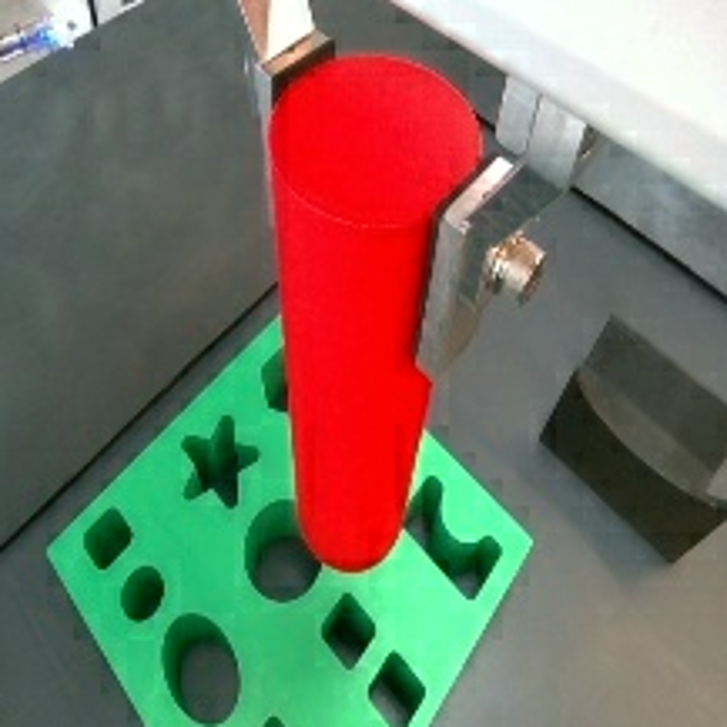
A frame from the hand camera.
Locate a red cylinder and estimate the distance from the camera (m). 353,313, 0.130m
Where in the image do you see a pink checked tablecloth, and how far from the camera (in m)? No pink checked tablecloth visible.
